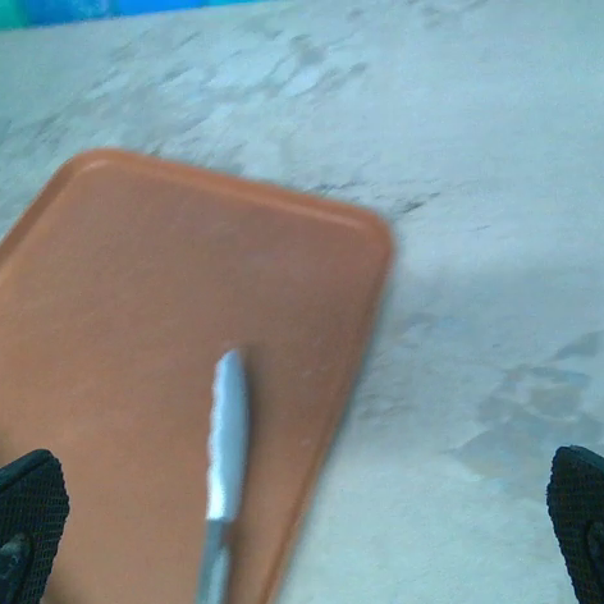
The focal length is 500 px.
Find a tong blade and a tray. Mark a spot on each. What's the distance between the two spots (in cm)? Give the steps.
Tong blade: at (225, 429), depth ≈ 26.3 cm
Tray: at (132, 320), depth ≈ 32.7 cm
Offset in the image plane ≈ 8.9 cm
Depth offset = 32.7 - 26.3 = 6.4 cm
Total distance = √(offset in the image plane² + depth offset²) = √(8.9² + 6.4²) = 11.0 cm
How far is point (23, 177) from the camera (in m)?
0.406
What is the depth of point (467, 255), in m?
0.334
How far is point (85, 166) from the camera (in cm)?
39.9
